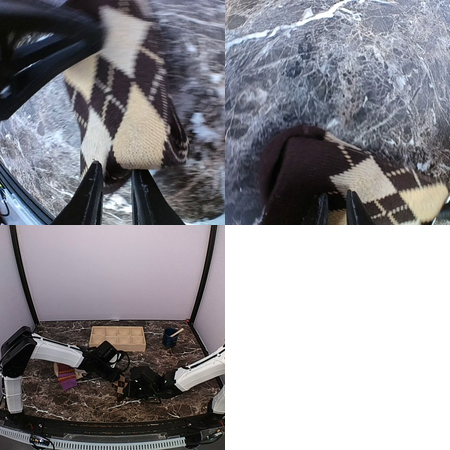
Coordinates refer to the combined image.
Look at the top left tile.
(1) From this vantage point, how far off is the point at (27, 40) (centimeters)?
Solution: 17.0 cm
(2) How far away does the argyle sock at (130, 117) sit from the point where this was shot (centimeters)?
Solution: 8.0 cm
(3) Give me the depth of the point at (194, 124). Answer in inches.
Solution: 3.2 in
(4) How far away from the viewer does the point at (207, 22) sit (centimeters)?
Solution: 7.0 cm
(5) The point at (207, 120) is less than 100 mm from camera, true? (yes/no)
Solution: yes
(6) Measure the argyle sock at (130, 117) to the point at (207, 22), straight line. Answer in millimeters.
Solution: 71 mm
